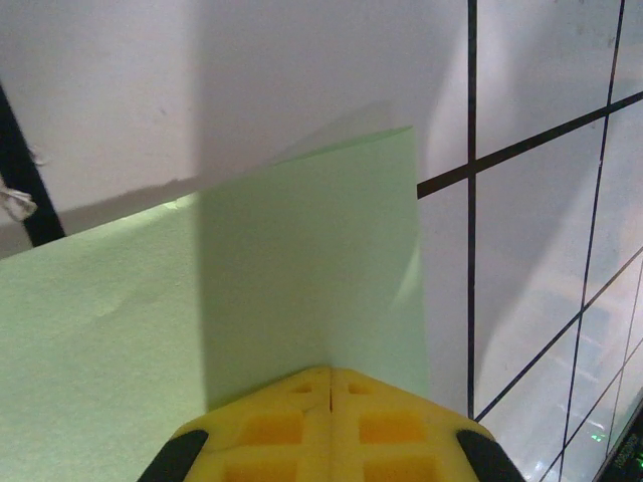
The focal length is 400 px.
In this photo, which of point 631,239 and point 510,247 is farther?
point 631,239

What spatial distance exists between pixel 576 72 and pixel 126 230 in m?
0.155

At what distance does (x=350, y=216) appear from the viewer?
0.087 m

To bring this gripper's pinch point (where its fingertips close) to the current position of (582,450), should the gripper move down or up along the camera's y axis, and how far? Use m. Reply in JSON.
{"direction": "down", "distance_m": 0.110}

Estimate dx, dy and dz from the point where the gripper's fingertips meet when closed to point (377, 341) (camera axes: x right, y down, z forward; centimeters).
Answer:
(1.3, -0.9, 0.9)

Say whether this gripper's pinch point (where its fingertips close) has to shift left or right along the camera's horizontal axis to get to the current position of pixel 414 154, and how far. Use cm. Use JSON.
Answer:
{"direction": "right", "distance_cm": 2.1}

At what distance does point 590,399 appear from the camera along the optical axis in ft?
0.837

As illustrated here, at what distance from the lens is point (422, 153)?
97 millimetres

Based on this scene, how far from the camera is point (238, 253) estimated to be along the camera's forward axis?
0.236ft

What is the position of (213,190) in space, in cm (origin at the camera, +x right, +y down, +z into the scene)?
(-1.8, -0.9, 6.6)

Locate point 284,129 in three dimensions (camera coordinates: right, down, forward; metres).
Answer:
(-0.006, -0.021, 0.072)

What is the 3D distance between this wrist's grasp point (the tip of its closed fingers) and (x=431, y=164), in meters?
0.061

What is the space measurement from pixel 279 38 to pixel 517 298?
0.130m

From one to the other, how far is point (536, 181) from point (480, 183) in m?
0.036

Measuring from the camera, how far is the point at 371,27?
79 mm

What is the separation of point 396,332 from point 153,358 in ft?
0.207

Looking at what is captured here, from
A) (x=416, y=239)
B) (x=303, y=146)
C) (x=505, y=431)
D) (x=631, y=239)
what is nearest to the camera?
(x=303, y=146)

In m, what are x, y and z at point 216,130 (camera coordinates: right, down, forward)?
(-0.017, -0.018, 0.064)

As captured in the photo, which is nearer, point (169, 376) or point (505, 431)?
point (169, 376)

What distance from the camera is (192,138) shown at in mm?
62

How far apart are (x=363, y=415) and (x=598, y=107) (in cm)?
16.0

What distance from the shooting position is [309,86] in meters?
0.073

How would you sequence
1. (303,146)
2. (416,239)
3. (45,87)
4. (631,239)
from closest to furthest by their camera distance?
1. (45,87)
2. (303,146)
3. (416,239)
4. (631,239)

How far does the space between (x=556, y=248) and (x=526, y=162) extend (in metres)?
0.052

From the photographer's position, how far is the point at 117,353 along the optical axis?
0.063 meters

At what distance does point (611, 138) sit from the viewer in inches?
6.84

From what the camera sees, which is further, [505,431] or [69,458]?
[505,431]
